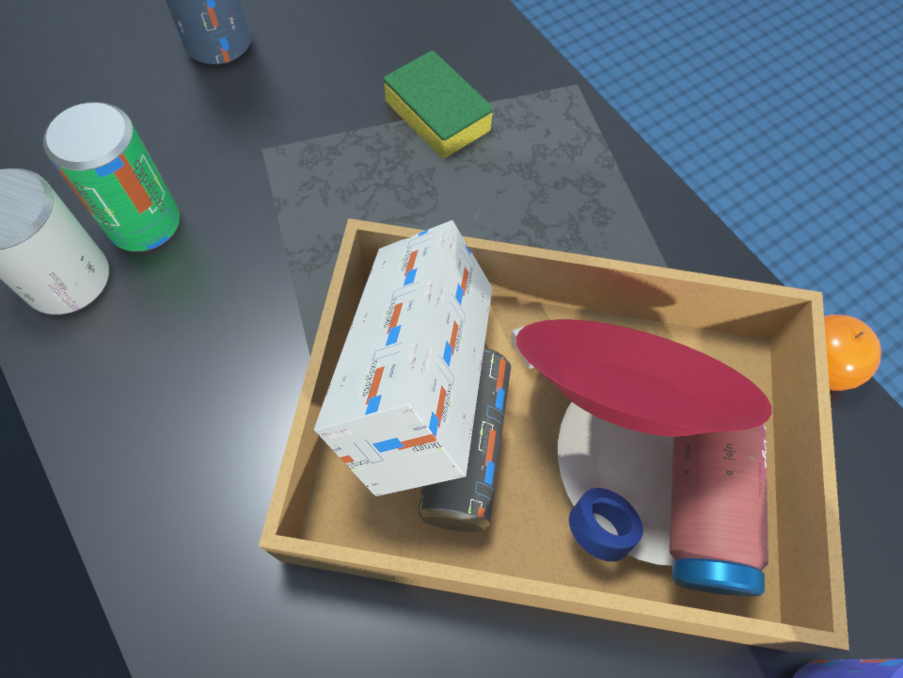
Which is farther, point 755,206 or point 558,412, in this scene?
point 755,206

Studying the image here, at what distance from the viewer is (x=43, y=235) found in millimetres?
517

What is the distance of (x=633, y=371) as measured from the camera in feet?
1.74

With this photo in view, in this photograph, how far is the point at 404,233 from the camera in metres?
0.56

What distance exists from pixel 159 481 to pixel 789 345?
51.6 centimetres

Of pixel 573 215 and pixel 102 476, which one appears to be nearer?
pixel 102 476

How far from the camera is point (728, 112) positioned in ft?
6.41

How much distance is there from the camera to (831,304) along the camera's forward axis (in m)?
1.70

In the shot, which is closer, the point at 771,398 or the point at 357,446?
the point at 357,446

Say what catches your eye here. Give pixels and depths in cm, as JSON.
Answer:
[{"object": "can", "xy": [46, 247], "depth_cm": 52.5}, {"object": "jar", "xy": [720, 511], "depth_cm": 45.7}]

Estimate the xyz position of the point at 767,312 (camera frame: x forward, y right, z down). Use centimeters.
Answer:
(56.8, 25.9, -2.2)

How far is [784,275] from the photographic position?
1.73 meters

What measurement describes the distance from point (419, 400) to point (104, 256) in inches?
14.60

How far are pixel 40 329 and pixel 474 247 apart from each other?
377 millimetres

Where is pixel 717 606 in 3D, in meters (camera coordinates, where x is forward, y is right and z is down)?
(0.511, 0.196, 0.197)

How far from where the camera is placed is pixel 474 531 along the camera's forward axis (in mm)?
515

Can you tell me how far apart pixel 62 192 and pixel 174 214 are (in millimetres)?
121

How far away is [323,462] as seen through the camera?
1.796ft
